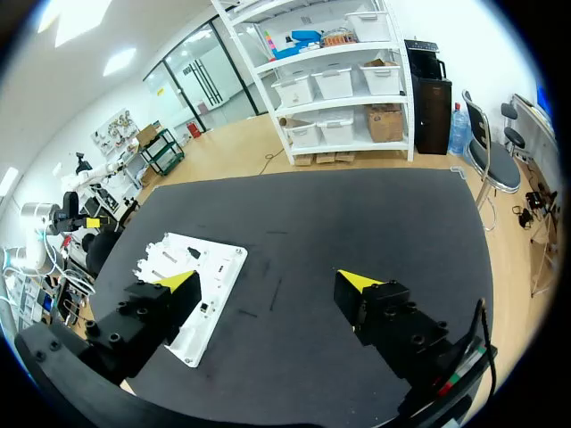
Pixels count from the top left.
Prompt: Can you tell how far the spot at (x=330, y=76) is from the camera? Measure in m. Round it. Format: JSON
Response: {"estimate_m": 1.01}

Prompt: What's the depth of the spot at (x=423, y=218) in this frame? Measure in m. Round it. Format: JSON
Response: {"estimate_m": 0.26}

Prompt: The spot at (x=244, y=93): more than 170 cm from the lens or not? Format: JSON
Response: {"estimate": true}

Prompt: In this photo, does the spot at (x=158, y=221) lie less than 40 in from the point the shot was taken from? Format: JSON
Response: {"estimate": true}

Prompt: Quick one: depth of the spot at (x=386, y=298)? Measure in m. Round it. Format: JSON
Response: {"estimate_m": 0.06}

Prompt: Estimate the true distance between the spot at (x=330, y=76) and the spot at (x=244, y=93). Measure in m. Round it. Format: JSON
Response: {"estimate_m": 2.31}

